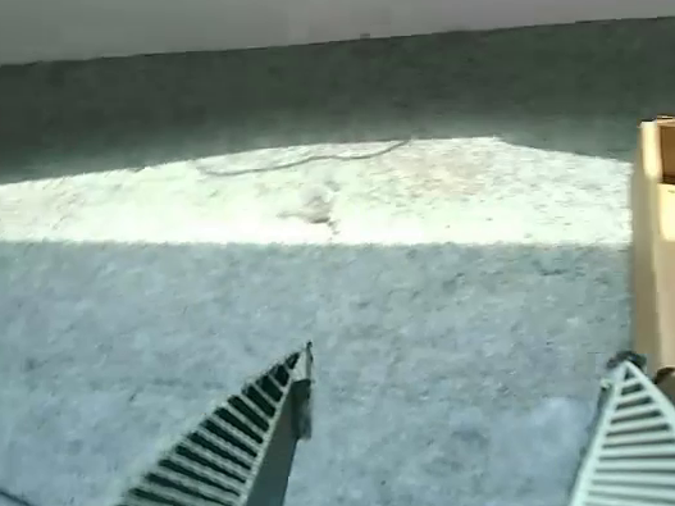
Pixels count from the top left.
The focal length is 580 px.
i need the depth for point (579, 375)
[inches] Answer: 11.3 inches.
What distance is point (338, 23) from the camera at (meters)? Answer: 0.451 meters.
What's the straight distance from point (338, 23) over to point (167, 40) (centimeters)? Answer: 13.9 centimeters.
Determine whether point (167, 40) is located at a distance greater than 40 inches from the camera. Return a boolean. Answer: False
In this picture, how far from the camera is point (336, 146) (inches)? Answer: 15.3 inches.
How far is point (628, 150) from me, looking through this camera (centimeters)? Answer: 35.7 centimeters.
